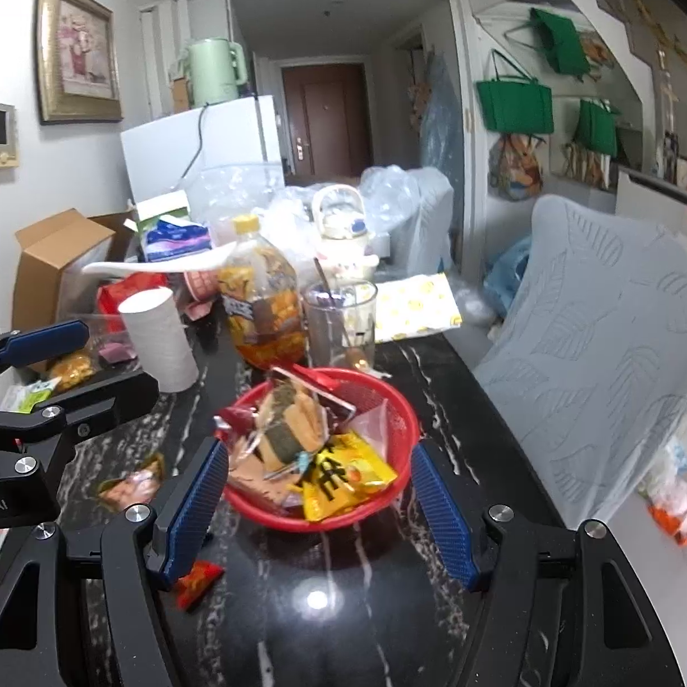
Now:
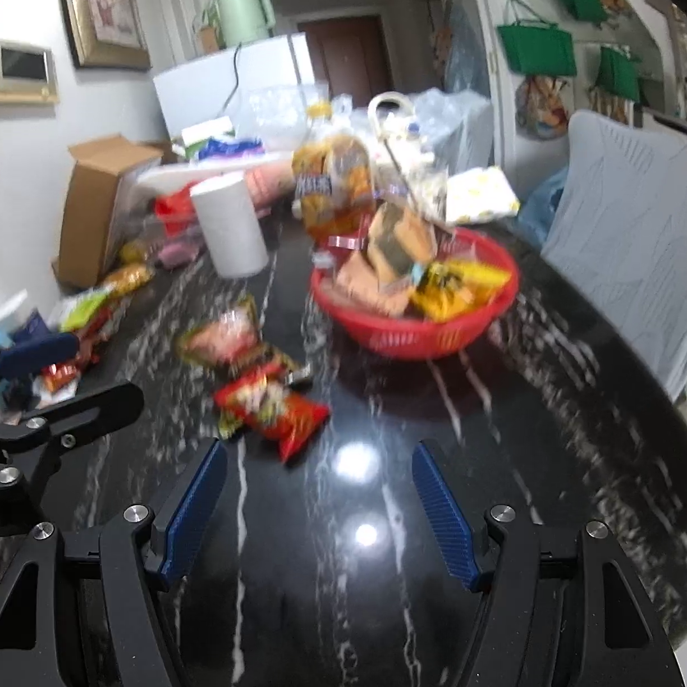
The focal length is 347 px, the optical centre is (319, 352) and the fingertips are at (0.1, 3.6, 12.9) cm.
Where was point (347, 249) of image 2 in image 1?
[243, 421]
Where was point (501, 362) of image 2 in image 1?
[396, 530]
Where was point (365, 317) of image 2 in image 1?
[249, 503]
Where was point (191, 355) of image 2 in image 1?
[106, 502]
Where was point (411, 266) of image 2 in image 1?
[298, 454]
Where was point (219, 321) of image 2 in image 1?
[128, 479]
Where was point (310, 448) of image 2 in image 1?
[204, 600]
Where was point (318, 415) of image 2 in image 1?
[211, 575]
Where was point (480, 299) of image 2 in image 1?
[364, 492]
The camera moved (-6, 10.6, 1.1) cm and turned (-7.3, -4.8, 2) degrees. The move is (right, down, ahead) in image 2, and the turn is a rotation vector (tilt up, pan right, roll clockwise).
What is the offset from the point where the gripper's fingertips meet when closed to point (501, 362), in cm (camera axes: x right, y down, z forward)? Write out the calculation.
Match in image 1: (396, 530)
Lens distortion: too large to triangulate
Estimated depth ≈ 25.7 cm
Right of the camera ≈ 14.9 cm
Down from the camera ≈ 0.8 cm
Offset = (right, down, depth) − fingertips = (14.9, 0.8, 25.7) − (0.1, 3.6, 12.9) = (14.8, -2.8, 12.8) cm
Would closing now pinch that exact spot? no
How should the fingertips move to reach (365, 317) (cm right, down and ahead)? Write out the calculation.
Match in image 1: (249, 503)
Lens distortion: too large to triangulate
Estimated depth ≈ 24.0 cm
Right of the camera = (x − centre x) × depth / focal length = (365 − 319) × 24.0 / 347 = 3.2 cm
Down from the camera = (y − centre y) × depth / focal length = (317 − 352) × 24.0 / 347 = -2.4 cm
Offset = (right, down, depth) − fingertips = (3.2, -2.4, 24.0) − (0.1, 3.6, 12.9) = (3.1, -6.0, 11.1) cm
Would closing now pinch that exact spot? no
